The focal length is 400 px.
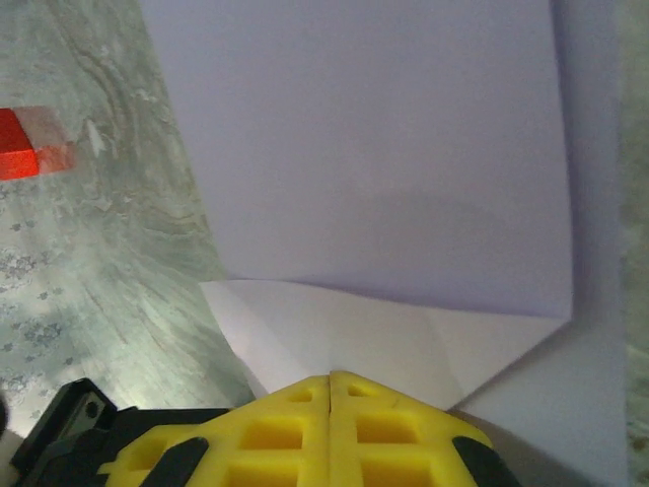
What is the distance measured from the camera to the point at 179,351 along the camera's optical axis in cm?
19.8

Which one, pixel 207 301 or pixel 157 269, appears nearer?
pixel 207 301

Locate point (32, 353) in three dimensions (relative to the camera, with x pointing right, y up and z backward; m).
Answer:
(-0.461, -0.173, -0.617)

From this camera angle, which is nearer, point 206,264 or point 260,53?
point 260,53

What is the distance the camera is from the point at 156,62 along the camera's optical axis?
12.1 cm

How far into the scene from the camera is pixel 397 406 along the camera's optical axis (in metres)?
0.074

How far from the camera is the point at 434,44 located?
0.056 metres

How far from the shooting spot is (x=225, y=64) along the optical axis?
0.096 metres

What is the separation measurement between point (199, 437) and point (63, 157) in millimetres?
264

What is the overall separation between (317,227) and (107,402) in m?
0.132

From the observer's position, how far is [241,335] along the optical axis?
0.132 metres

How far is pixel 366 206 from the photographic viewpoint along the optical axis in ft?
0.249

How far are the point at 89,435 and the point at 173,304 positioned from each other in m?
0.067

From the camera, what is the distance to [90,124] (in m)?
0.193

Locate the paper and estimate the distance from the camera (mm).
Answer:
(384, 152), 69 mm

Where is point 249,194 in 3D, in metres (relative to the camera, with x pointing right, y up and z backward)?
(-0.020, 0.013, -0.105)

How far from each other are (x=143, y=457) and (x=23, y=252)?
2.160ft

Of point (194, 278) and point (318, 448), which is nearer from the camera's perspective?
point (318, 448)
